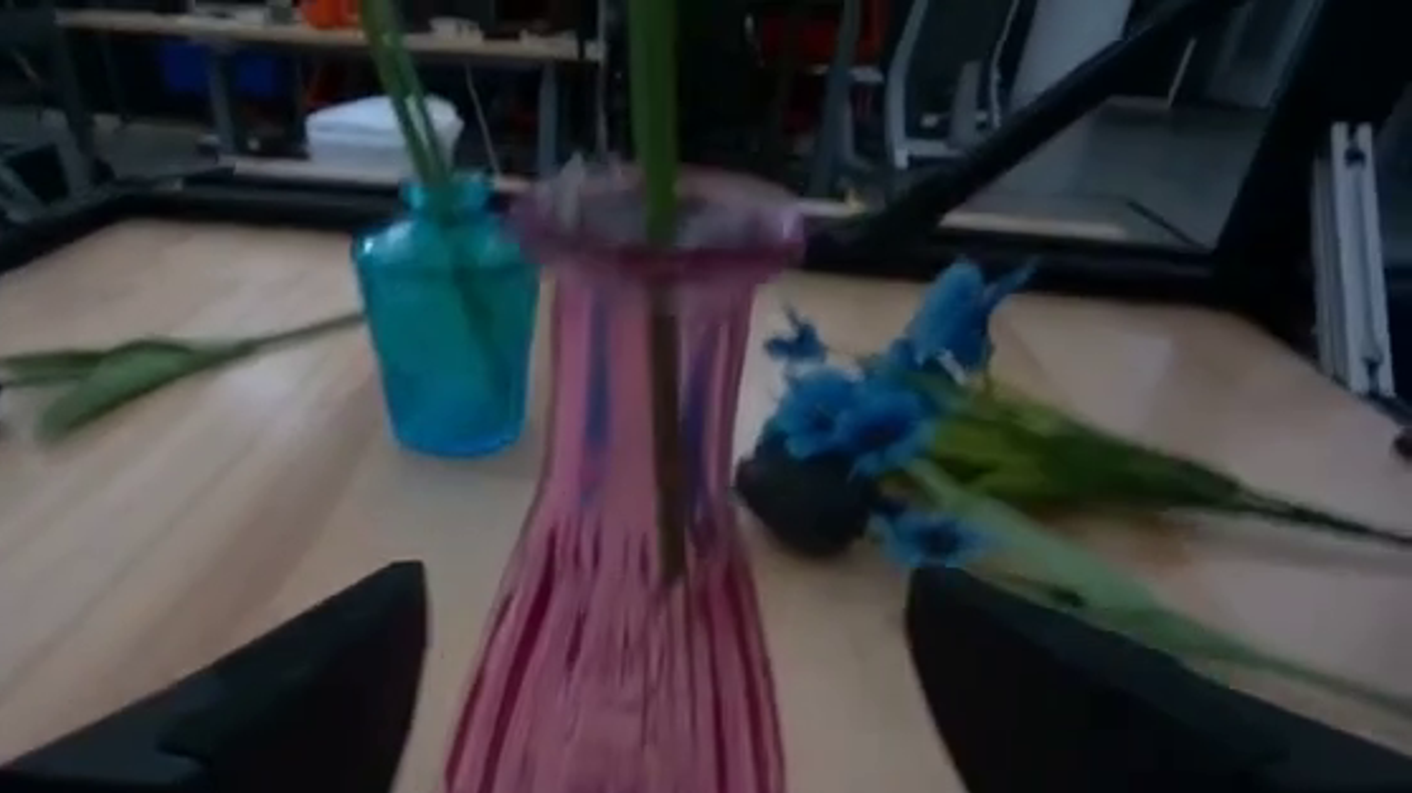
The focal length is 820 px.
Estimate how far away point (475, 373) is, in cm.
30.4
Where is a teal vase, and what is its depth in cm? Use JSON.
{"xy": [444, 269], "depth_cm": 28.4}
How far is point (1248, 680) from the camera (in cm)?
23.3
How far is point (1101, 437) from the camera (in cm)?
29.3
